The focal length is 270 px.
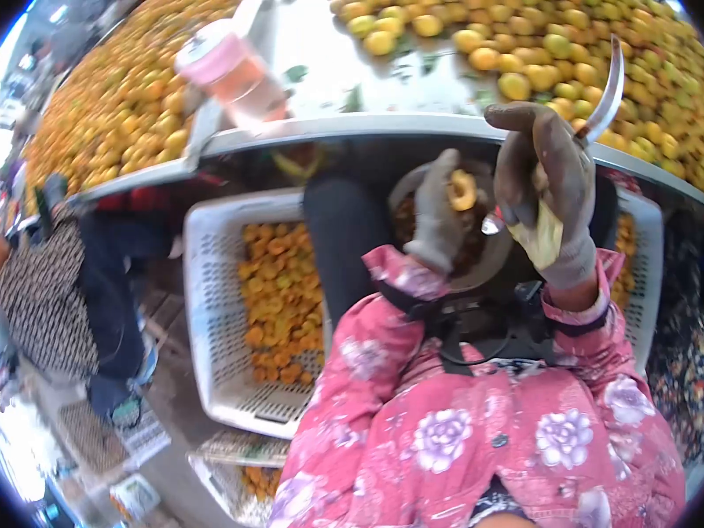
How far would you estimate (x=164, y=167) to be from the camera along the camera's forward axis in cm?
34.3

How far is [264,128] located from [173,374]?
1.20 meters

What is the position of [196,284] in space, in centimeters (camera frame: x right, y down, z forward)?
(-37.2, 5.1, 57.0)

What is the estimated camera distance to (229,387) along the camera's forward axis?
67.8 cm

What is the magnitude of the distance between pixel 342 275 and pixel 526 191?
8.62 inches

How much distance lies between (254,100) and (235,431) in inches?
37.84

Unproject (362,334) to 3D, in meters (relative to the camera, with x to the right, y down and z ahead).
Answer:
(0.011, 0.078, 0.292)

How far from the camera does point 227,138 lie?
0.30 m

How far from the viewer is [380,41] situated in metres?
0.29

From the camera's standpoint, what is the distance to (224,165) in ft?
2.22

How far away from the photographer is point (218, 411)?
56.4 cm

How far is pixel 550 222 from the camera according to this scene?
0.413 feet

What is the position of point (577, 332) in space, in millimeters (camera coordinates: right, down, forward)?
(218, 67, 186)

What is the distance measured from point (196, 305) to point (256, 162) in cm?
43.3

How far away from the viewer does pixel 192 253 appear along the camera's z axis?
1.833 feet

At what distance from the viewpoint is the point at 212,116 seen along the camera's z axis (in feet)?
1.13

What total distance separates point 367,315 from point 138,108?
660mm

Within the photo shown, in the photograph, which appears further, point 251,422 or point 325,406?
point 251,422

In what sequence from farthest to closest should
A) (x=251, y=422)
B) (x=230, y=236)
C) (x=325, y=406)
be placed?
(x=230, y=236) → (x=251, y=422) → (x=325, y=406)

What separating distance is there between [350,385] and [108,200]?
34.35 inches

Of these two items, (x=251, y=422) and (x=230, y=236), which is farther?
(x=230, y=236)

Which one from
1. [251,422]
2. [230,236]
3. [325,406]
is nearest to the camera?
[325,406]
